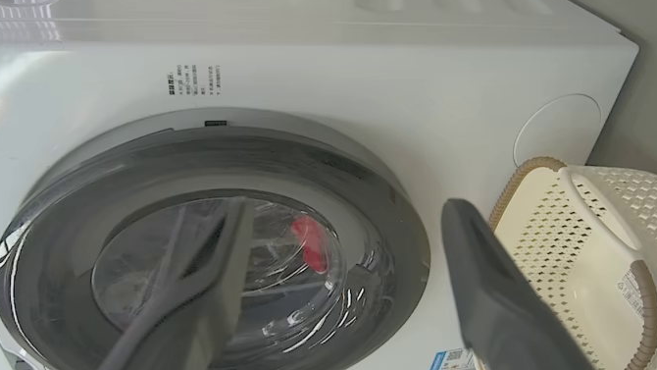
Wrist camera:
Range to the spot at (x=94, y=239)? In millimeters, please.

approx. 486 mm

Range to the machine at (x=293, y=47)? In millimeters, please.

approx. 404 mm

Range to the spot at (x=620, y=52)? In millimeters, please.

approx. 458 mm

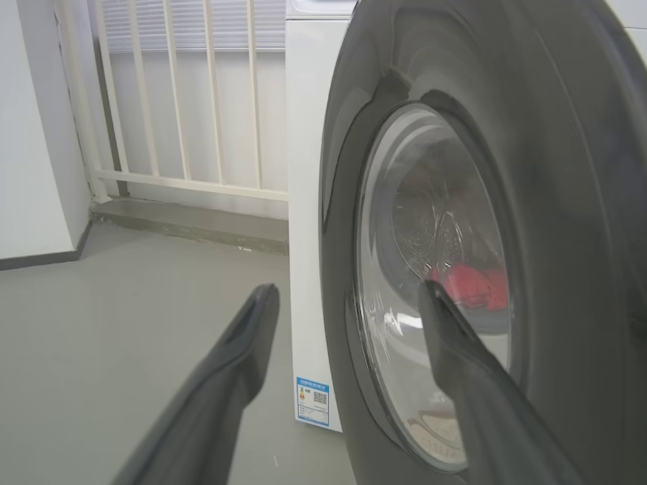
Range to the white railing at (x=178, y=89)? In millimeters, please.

approx. 1209 mm

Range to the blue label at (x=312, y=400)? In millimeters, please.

approx. 652 mm

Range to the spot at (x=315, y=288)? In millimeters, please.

approx. 543 mm

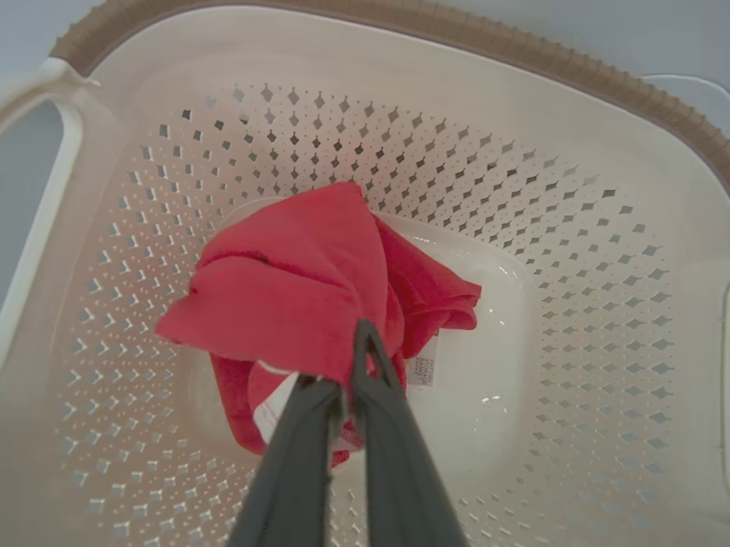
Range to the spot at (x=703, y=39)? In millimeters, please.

approx. 146 mm

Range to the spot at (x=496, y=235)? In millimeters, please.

approx. 235 mm

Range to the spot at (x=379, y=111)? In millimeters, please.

approx. 179 mm

